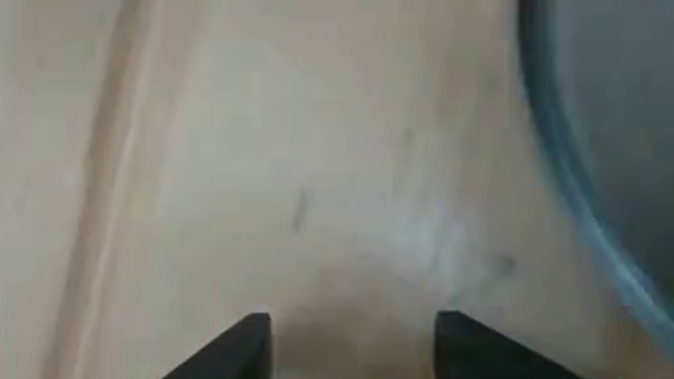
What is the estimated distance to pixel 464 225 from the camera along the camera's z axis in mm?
120

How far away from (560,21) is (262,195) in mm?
69

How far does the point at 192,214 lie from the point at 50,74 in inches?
1.76

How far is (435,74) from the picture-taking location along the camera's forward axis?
0.129 metres

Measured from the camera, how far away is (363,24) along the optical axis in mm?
131

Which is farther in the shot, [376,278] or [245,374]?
[376,278]

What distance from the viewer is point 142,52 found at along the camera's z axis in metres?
0.129

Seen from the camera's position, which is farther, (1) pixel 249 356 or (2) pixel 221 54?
(2) pixel 221 54

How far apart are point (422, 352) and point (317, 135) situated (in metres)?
0.049

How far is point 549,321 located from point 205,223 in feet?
0.231

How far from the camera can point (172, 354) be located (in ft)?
0.372

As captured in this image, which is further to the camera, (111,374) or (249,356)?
(111,374)

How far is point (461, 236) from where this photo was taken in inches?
4.70

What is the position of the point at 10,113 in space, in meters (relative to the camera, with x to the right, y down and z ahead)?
(-0.070, -0.016, 0.125)

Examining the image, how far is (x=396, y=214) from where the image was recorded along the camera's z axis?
12.0 cm

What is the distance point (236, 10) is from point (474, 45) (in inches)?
2.03

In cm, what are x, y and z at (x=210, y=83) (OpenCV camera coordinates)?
(-2.7, -2.2, 12.7)

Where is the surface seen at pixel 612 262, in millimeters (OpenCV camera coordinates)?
(51, 14, 114)

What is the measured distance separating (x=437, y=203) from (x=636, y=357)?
47 millimetres

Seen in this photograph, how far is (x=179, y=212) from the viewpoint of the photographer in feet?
0.395

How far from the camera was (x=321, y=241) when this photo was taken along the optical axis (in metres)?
0.119
